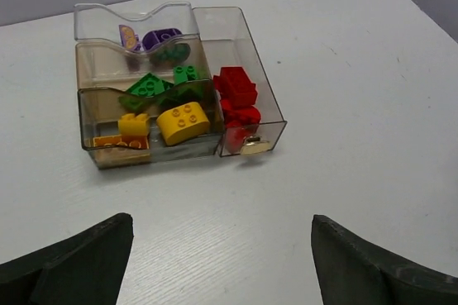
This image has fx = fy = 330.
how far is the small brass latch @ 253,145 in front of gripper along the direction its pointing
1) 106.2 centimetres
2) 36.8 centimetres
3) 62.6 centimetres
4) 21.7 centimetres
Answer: 4
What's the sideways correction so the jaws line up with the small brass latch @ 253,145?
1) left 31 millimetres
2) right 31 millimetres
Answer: 2
